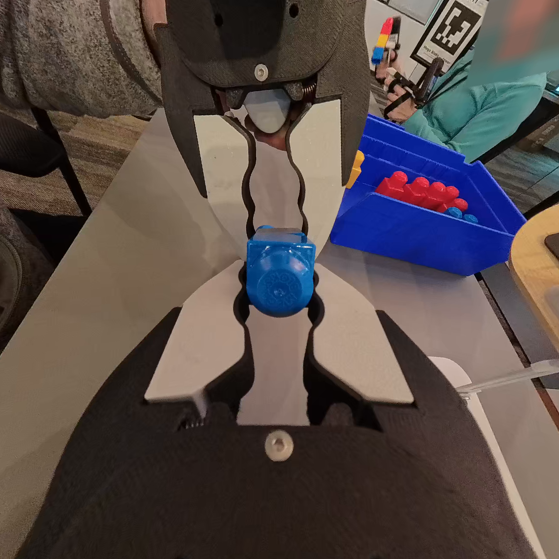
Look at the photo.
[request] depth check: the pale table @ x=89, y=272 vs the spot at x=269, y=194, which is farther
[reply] spot at x=269, y=194
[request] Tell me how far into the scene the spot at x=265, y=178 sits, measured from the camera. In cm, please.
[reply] 38.7
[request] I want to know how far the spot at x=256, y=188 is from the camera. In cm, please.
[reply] 36.7
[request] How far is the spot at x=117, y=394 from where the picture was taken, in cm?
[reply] 6.3
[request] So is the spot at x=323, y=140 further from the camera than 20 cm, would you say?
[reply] No.
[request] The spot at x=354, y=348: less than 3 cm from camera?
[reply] No.
